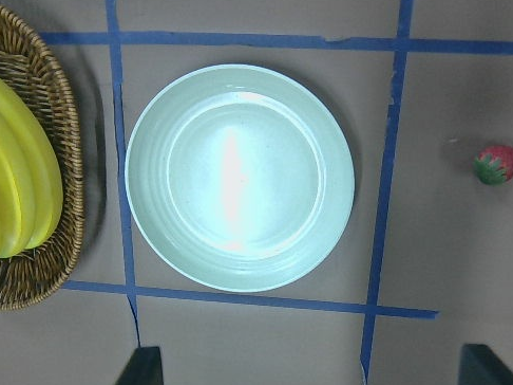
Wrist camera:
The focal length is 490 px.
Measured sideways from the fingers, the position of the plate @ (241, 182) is 1.9 in to the left.
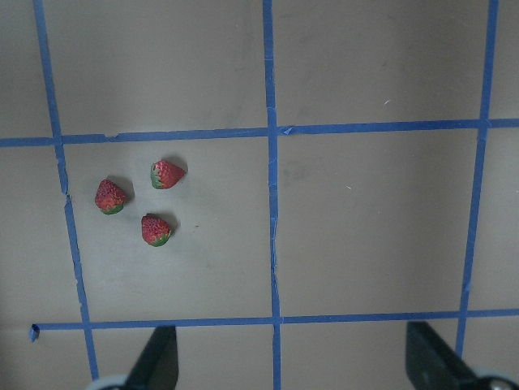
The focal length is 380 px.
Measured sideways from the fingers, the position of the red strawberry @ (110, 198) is 7.0 in to the left.
